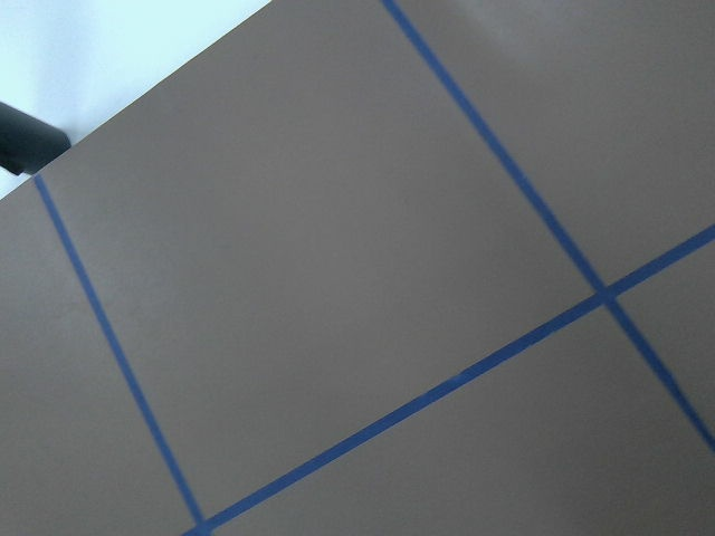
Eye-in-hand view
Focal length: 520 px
Need depth of the point at (340, 488) from the camera. No need to be exact. -> 438 mm.
How far apart, point to point, are the point at (702, 419) and the point at (326, 324)? No need to be exact. -> 298 mm.
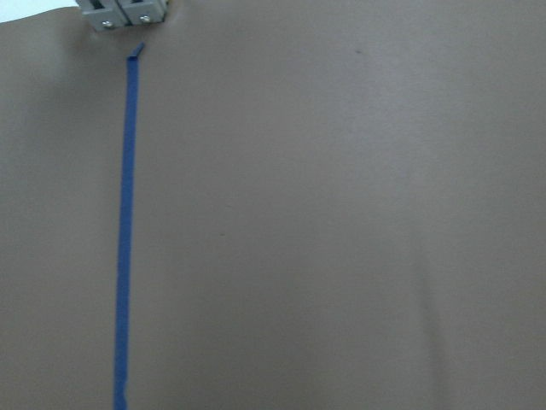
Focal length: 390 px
Need depth of the point at (274, 348) from the camera. No need to be exact. -> 302 mm.
How far apart, point to point, are the point at (348, 32) and the point at (477, 14)? No need to be exact. -> 115 mm.
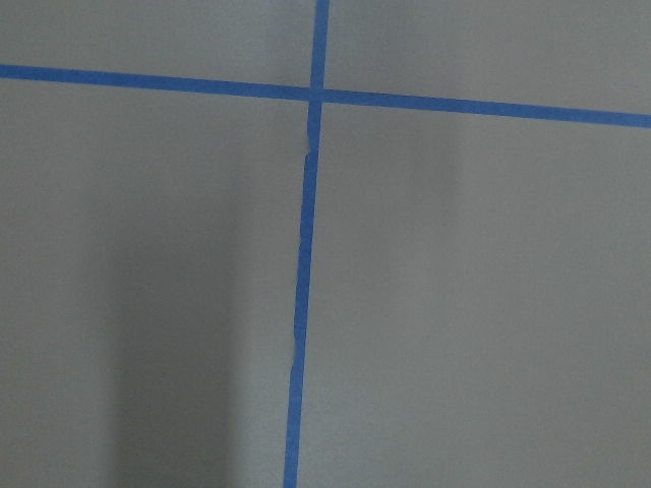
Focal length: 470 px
Need depth of the point at (183, 178) from the camera. No need to be exact. -> 348 mm.
How far apart, point to point, are the point at (183, 178) and the point at (213, 286)? No need to be exact. -> 83 mm.
